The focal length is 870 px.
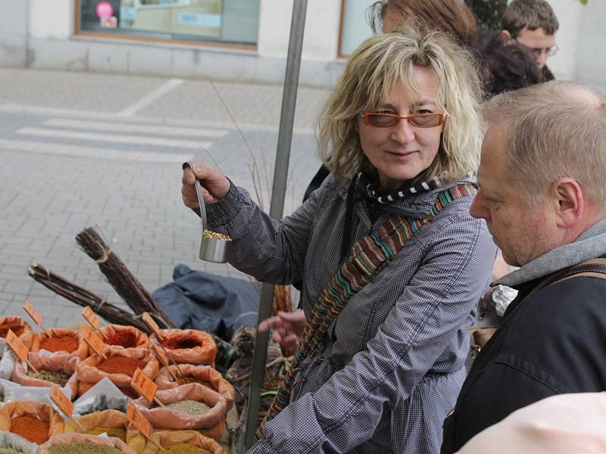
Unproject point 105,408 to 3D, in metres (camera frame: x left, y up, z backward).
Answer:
(0.71, -0.66, -3.14)

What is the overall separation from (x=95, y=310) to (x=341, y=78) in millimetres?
2064

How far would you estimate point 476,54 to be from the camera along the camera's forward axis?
3.13 meters

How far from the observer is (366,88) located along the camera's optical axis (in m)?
2.07

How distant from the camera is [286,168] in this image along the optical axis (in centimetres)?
277

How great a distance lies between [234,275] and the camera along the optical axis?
19.7 feet

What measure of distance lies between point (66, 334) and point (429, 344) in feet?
7.22

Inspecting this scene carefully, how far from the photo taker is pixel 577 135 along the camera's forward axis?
53.2 inches

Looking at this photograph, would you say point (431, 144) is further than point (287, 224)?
No

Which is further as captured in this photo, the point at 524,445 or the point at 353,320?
the point at 353,320

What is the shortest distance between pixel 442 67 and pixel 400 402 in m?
0.78

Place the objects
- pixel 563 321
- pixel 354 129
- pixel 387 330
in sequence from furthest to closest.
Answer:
1. pixel 354 129
2. pixel 387 330
3. pixel 563 321

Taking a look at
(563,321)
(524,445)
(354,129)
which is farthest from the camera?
(354,129)

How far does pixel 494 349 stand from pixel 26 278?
4.45m

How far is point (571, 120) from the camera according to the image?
1.36m

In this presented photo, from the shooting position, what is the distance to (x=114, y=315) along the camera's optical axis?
12.5 ft

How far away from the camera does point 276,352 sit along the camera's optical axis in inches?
145

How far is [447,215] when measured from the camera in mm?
1986

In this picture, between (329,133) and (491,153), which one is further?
(329,133)

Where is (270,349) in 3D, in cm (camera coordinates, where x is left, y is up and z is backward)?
(14, -52, -372)

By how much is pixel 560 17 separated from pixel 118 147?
772cm

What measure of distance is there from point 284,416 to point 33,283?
3.87 m

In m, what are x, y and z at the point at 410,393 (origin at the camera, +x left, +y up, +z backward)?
(-0.24, -0.38, -1.96)
